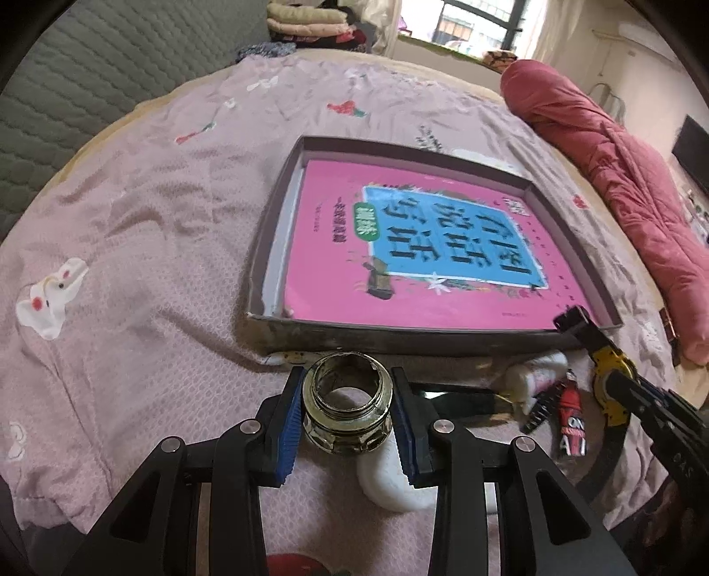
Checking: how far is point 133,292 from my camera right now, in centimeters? I'd say 14.1cm.
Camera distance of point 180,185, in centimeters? Close to 20.6cm.
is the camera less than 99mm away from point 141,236 no
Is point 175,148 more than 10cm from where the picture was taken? yes
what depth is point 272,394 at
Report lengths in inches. Looks like 5.3in.
